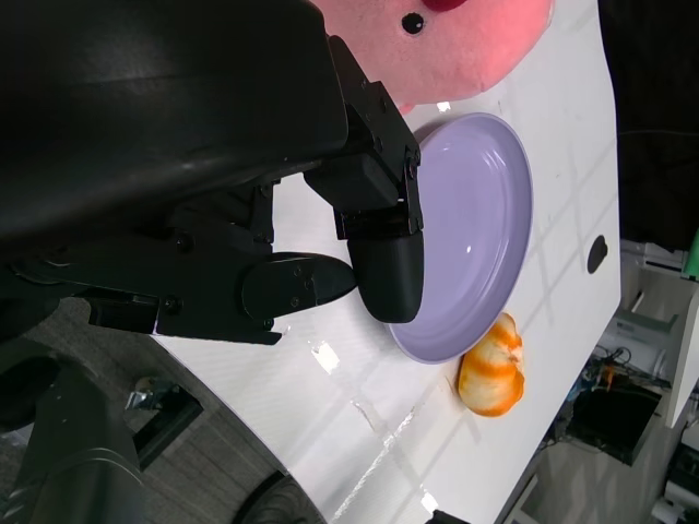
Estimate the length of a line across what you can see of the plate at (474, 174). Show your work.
Actual size ≈ 20.2 cm
Opposite edges: (445, 360), (488, 114)
Size in the image = √((488 - 445)² + (360 - 114)²) = 250 px
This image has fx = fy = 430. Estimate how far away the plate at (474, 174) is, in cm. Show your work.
Distance = focal length × actual size / size in the image = 430 × 20.2 / 250 = 34.7 cm
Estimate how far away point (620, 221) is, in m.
0.968
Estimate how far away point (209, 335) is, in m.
0.094
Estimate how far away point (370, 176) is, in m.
0.119
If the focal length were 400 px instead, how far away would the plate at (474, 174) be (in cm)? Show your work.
Distance = focal length × actual size / size in the image = 400 × 20.2 / 250 = 32.3 cm
